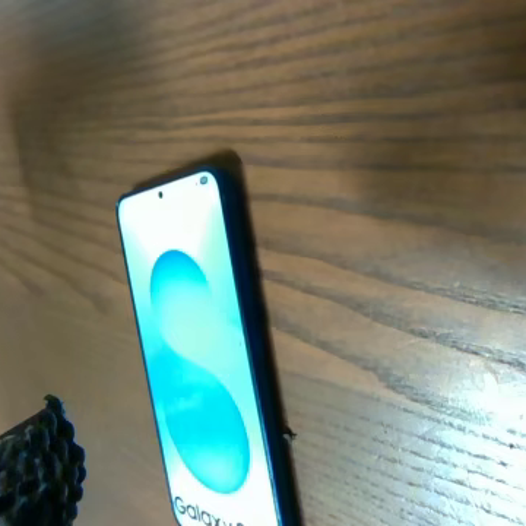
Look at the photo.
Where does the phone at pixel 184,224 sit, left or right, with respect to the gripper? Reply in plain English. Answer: To reach the phone at pixel 184,224, the hand has to go left.
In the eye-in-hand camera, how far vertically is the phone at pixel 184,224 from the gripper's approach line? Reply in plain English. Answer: In the eye-in-hand camera, the up/down gap between the gripper's aim and the phone at pixel 184,224 is 0.3 inches up.
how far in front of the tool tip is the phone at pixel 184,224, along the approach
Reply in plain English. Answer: Measured along the approach axis, the fingertips are short of the phone at pixel 184,224 by 3.9 inches.
